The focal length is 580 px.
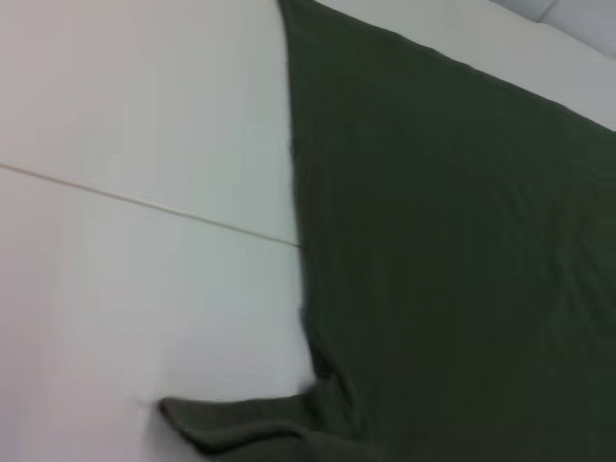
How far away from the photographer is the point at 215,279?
1.078 ft

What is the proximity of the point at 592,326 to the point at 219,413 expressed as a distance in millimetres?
328

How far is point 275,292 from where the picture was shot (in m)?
0.34

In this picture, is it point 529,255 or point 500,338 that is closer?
point 500,338

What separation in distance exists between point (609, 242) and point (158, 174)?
438 millimetres

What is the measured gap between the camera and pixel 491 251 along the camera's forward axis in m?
0.47

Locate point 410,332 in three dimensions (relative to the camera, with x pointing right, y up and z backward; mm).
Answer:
(68, -61, -369)

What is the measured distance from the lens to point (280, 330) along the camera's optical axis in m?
0.33

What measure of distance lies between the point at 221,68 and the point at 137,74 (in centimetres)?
7.5

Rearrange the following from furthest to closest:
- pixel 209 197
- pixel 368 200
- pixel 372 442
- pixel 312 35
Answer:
1. pixel 312 35
2. pixel 368 200
3. pixel 209 197
4. pixel 372 442

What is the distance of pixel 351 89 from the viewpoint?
527mm

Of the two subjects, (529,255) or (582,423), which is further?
(529,255)

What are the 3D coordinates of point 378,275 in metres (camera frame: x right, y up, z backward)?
(0.051, -0.027, -0.390)

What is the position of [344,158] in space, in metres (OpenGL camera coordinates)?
(0.033, 0.060, -0.456)

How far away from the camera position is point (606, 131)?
0.74 meters

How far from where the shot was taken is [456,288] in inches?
16.50

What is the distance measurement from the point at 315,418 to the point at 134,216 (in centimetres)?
14.8

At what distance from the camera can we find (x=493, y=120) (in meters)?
0.61

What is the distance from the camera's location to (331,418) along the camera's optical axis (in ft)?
0.99

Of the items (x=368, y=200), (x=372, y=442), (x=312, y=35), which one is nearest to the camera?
(x=372, y=442)

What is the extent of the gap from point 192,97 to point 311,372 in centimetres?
21.6

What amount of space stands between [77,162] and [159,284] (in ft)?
0.29

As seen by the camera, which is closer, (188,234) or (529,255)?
(188,234)
